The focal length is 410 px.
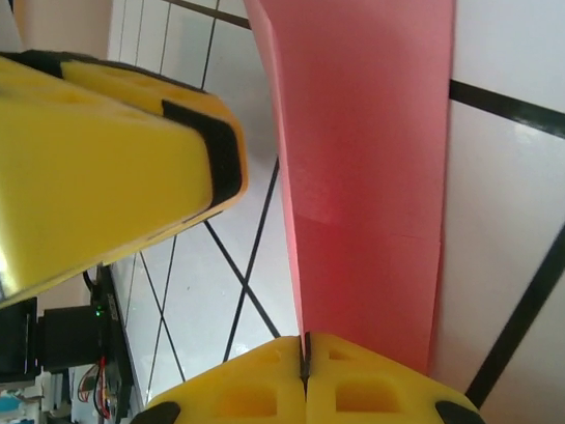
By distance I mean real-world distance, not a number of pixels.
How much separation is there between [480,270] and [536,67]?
4.0cm

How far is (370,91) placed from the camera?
10.8cm

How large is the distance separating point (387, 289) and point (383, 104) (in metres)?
0.047

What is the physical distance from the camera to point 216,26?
8.36 inches

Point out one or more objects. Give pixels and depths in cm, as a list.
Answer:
- paper (369,162): 10.7 cm

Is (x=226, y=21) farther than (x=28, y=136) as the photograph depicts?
Yes

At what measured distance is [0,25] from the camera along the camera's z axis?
0.390 ft

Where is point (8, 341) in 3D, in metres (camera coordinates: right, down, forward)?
(-0.249, 0.118, 0.380)

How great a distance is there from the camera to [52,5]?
0.540 m

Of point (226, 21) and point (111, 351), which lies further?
point (111, 351)

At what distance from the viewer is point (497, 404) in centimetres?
7.9

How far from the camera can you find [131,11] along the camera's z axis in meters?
0.419

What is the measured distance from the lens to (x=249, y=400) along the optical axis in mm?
72

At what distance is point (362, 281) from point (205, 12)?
0.617 feet

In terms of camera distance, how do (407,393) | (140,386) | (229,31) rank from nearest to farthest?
(407,393) < (229,31) < (140,386)

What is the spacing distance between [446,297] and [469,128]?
0.122 ft

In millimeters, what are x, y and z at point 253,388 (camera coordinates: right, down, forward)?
(-5, 30, 71)

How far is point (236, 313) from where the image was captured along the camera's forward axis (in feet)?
0.607
